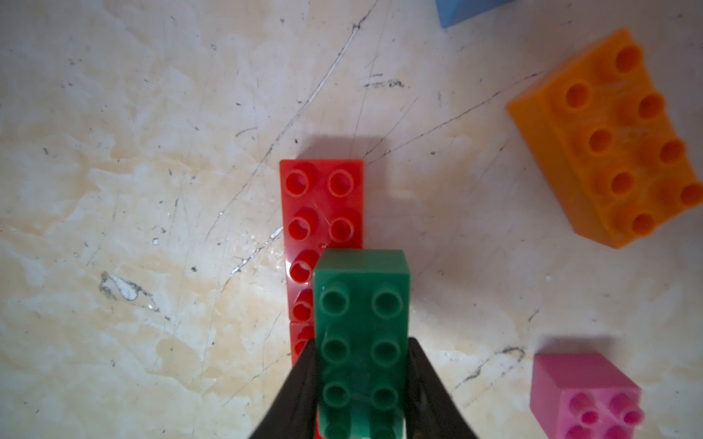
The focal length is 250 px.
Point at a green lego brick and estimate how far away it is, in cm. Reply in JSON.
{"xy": [360, 279], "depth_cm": 8.2}
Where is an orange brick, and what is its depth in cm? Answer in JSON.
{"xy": [589, 116], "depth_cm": 8.6}
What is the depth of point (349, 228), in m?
0.097
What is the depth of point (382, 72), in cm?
10.4
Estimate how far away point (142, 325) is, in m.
0.136
